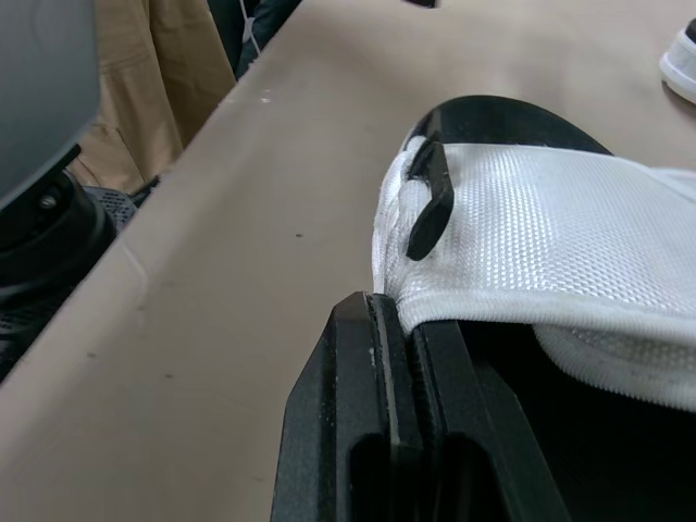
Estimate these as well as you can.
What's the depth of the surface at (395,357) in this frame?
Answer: Roughly 2.6 inches from the viewpoint.
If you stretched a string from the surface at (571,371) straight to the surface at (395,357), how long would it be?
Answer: My estimate is 1.6 inches.
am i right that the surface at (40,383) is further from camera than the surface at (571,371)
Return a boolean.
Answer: True
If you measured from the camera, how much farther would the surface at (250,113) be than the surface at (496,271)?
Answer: Estimated 6.8 inches.
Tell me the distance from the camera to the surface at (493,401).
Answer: About 2.4 inches from the camera.
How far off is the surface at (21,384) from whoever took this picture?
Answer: 5.5 inches or so.
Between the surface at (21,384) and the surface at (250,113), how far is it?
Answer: It's about 6.8 inches.
